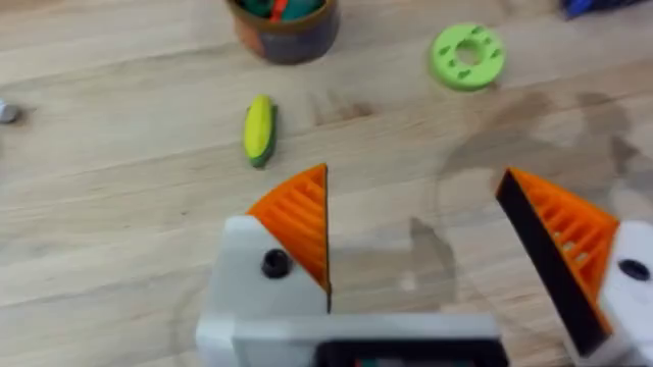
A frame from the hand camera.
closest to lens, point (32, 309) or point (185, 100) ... point (32, 309)
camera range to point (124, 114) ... 50 centimeters
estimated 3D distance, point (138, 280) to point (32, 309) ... 12 centimeters
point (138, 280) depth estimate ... 43 centimeters
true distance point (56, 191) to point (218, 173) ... 20 centimeters
